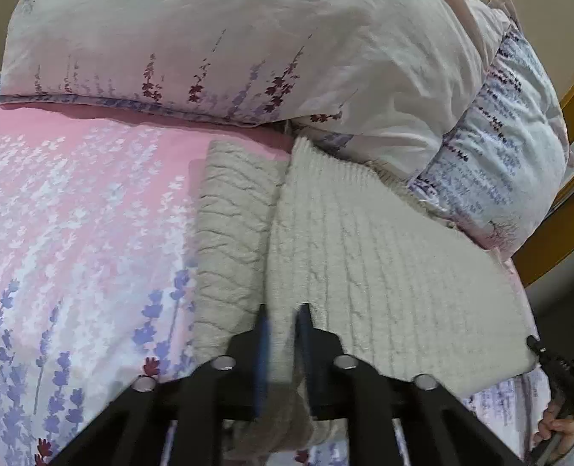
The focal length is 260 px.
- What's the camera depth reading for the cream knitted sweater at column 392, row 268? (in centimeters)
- 17.1 cm.
